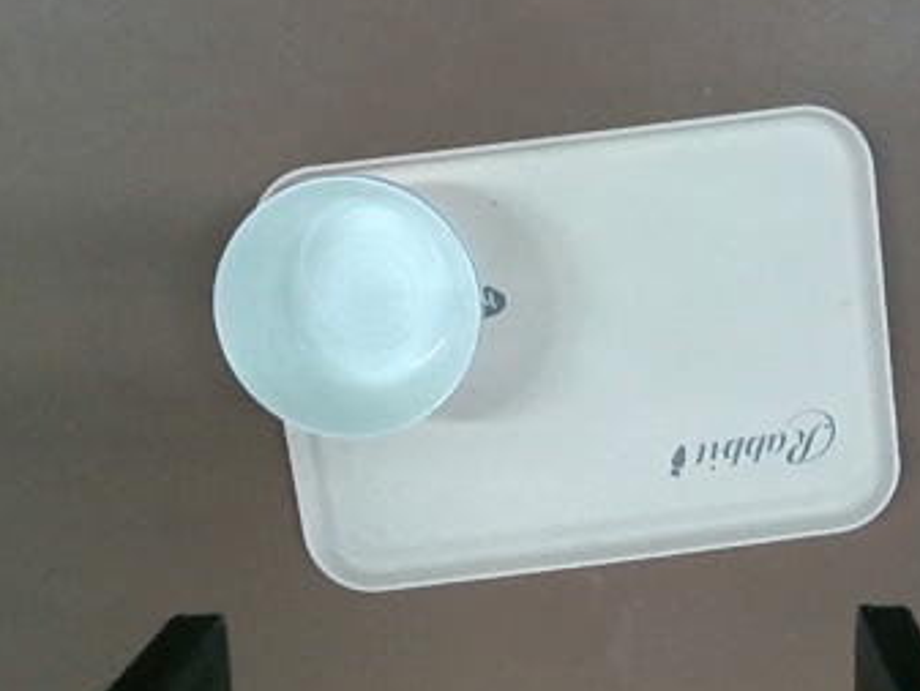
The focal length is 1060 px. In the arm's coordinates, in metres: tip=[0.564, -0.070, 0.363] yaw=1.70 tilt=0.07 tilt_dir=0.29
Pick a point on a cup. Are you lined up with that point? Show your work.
Cup: at (348, 299)
Spot straight below the gripper: (585, 241)
Gap right in the image: about -0.115 m
Gap up in the image: about -0.022 m
Image right, in the arm's axes = (cos(yaw), sin(yaw)) = (cos(1.70), sin(1.70)) = (-0.129, 0.992)
Image up, in the arm's axes = (-sin(yaw), cos(yaw)) = (-0.992, -0.129)
Move = gap right * image right + gap up * image up = -0.115 * (-0.129, 0.992) + (-0.022) * (-0.992, -0.129) = (0.037, -0.111) m
Goal = tip + move = (0.564, -0.070) + (0.037, -0.111) = (0.601, -0.181) m
Length of the move = sqrt(0.037^2 + (-0.111)^2) = 0.117 m
Lined up (within 0.02 m)? 0.117 >= 0.02, so no
